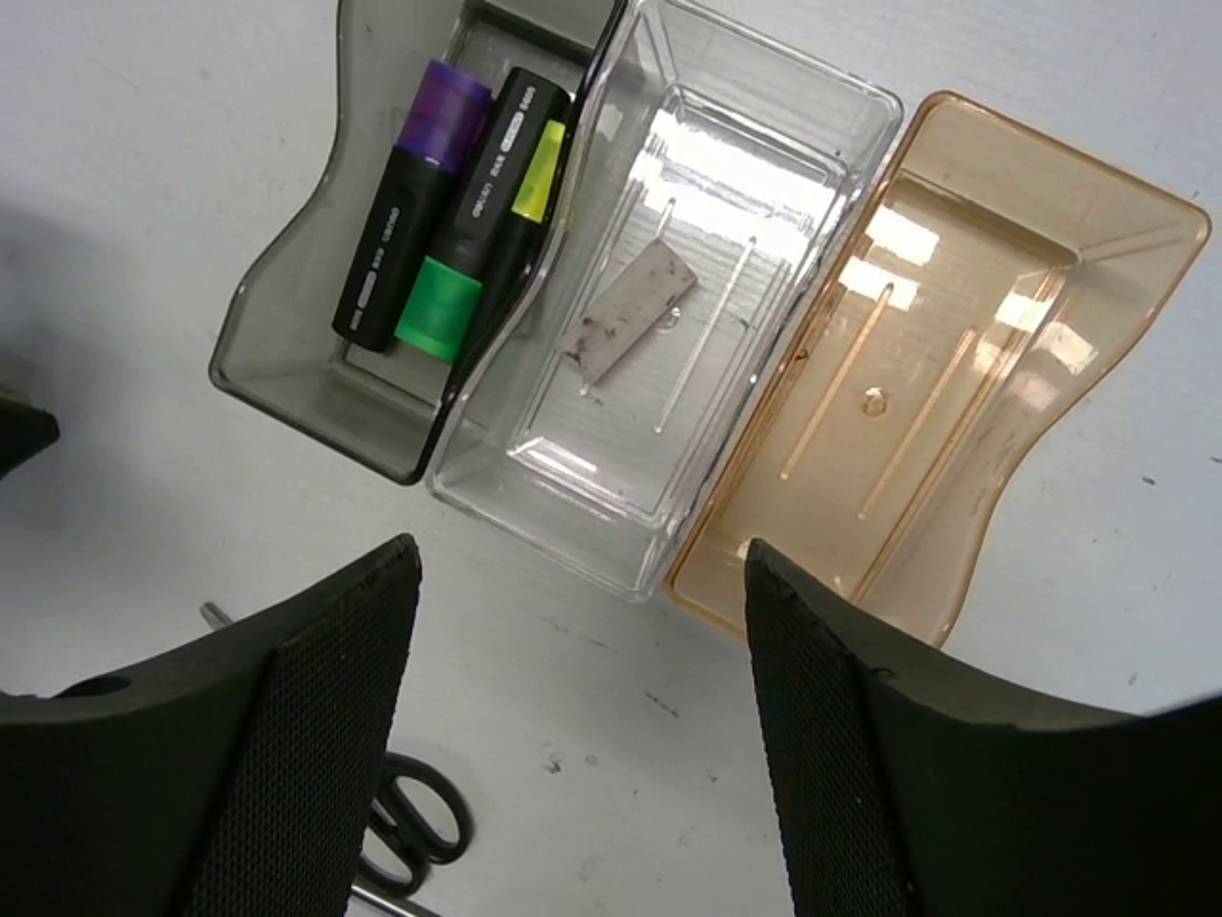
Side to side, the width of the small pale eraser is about 2cm.
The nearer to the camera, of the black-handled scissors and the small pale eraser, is the small pale eraser.
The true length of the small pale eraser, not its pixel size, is 5cm.
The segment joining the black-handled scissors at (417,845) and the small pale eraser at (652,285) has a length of 26cm.
